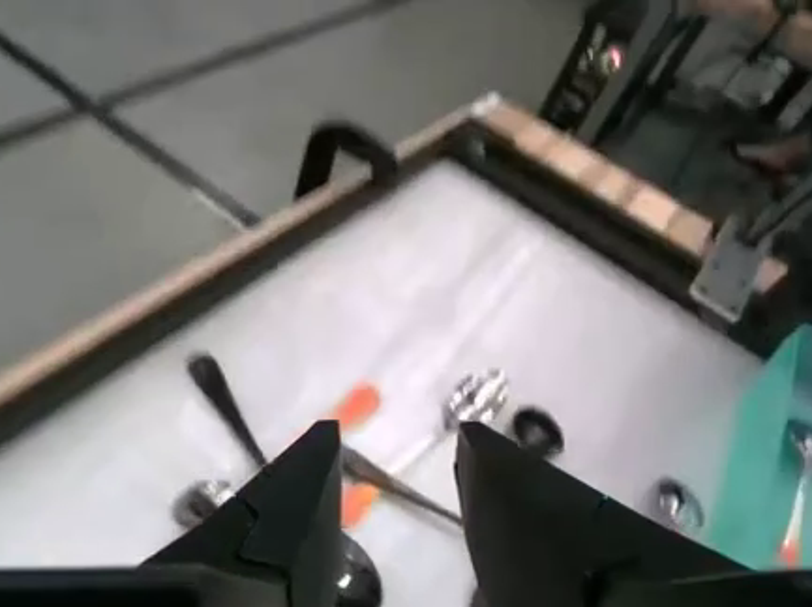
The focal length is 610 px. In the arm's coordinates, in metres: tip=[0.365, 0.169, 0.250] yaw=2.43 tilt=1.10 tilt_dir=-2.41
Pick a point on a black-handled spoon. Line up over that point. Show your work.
Black-handled spoon: pixel (360, 583)
Going straight down, the gripper lands: below the image
Gap right in the image ≈ 0.055 m
Gap up in the image ≈ 0.063 m
Image right, in the arm's axes = (cos(yaw), sin(yaw)) = (cos(2.43), sin(2.43)) = (-0.757, 0.653)
Image up, in the arm's axes = (-sin(yaw), cos(yaw)) = (-0.653, -0.757)
Move = gap right * image right + gap up * image up = 0.055 * (-0.757, 0.653) + 0.063 * (-0.653, -0.757) = (-0.083, -0.012) m
Goal = tip + move = (0.365, 0.169) + (-0.083, -0.012) = (0.282, 0.157) m
Distance to move = sqrt((-0.083)^2 + (-0.012)^2) = 0.084 m
Lined up to begin with (within 0.02 m)? 0.084 >= 0.02, so no
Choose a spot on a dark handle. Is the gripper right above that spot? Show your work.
Dark handle: pixel (207, 373)
Going straight down, the gripper lands: below the image
Gap right in the image ≈ -0.046 m
Gap up in the image ≈ 0.197 m
Image right, in the arm's axes = (cos(yaw), sin(yaw)) = (cos(2.43), sin(2.43)) = (-0.757, 0.653)
Image up, in the arm's axes = (-sin(yaw), cos(yaw)) = (-0.653, -0.757)
Move = gap right * image right + gap up * image up = -0.046 * (-0.757, 0.653) + 0.197 * (-0.653, -0.757) = (-0.094, -0.179) m
Goal = tip + move = (0.365, 0.169) + (-0.094, -0.179) = (0.271, -0.010) m
Distance to move = sqrt((-0.094)^2 + (-0.179)^2) = 0.202 m
Lined up (within 0.02 m)? 0.202 >= 0.02, so no
